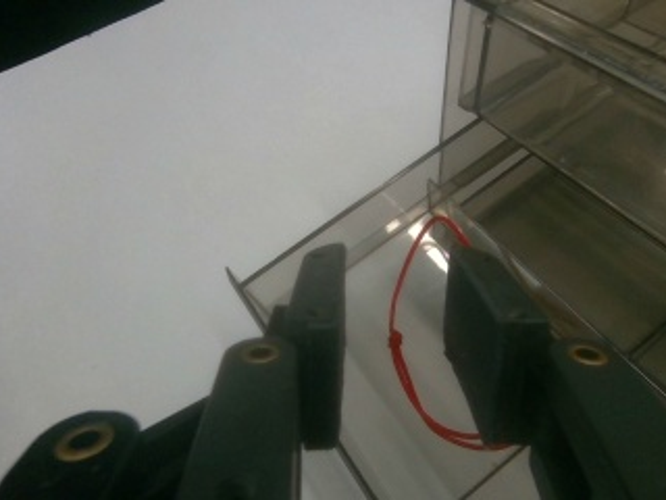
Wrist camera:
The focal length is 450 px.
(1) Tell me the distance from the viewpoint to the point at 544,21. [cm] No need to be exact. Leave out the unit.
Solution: 10
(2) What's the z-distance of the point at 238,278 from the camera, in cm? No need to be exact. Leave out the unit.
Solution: 20
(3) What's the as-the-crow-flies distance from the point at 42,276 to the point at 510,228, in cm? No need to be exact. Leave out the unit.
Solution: 21
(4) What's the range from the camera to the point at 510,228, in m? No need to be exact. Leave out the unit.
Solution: 0.19
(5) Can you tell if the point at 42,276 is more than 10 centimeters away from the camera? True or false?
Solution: True.
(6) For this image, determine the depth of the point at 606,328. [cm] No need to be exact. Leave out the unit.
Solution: 16
